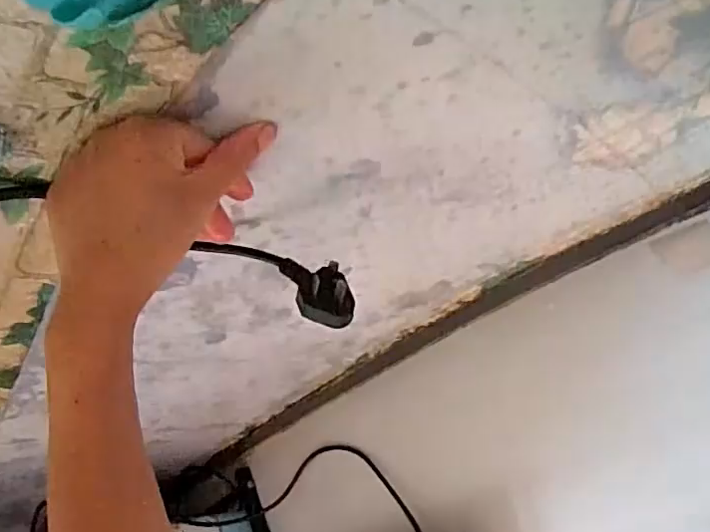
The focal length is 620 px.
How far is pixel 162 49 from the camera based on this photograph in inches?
9.94

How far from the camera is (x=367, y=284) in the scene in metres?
0.535

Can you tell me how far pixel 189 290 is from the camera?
1.485ft

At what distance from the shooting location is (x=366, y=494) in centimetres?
83.4

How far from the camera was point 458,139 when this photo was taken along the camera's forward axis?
0.380 metres

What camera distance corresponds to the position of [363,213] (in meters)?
0.431

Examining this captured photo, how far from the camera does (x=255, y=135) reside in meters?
0.310

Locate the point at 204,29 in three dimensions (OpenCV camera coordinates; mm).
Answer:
(-72, -103, 250)

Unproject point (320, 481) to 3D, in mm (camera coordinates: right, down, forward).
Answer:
(-60, 307, 872)

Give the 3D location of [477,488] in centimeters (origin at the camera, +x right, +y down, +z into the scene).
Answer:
(13.8, 25.7, 66.9)

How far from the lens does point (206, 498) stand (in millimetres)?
954

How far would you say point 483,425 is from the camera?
675mm
